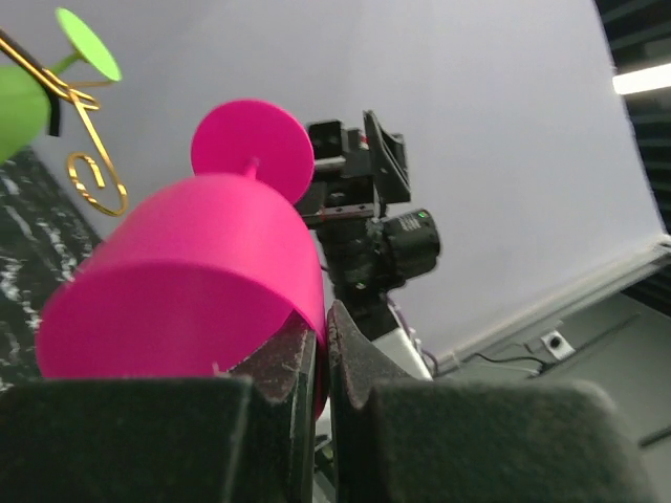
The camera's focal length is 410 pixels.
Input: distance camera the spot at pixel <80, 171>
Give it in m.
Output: Somewhere near 0.774 m.
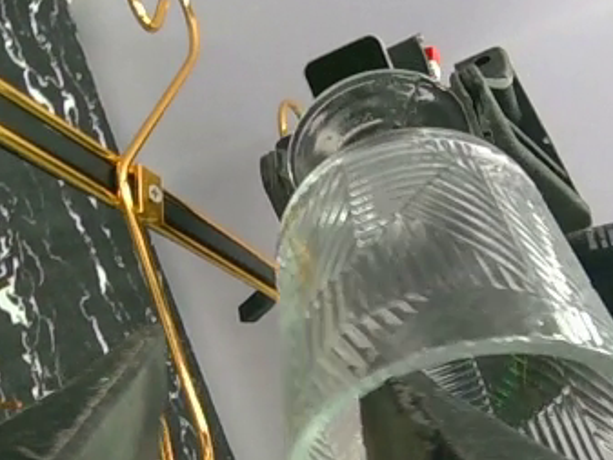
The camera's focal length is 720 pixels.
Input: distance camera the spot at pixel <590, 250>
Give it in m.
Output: Somewhere near 0.331 m.
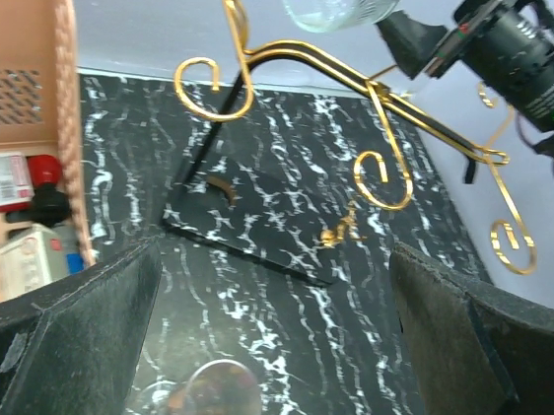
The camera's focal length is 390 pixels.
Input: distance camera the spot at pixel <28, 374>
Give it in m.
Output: Somewhere near 0.072 m.
